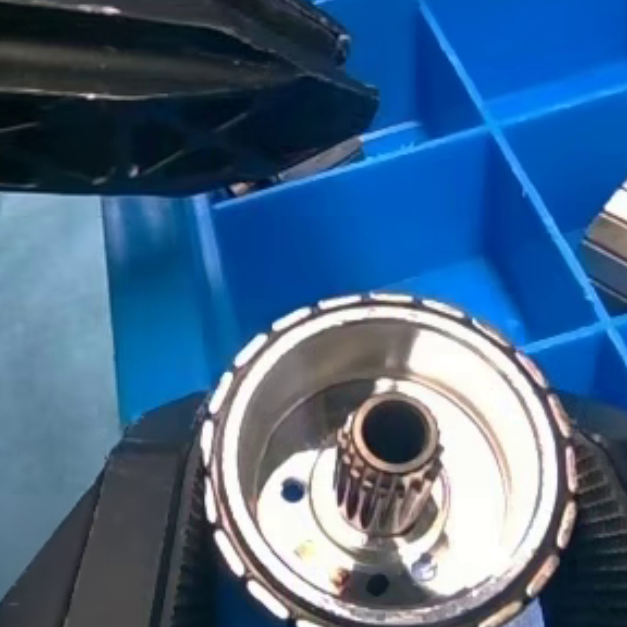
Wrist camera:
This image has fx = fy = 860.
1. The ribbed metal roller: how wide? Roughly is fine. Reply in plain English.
Close to 35 millimetres.
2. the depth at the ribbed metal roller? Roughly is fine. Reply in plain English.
I'd estimate 84 millimetres.
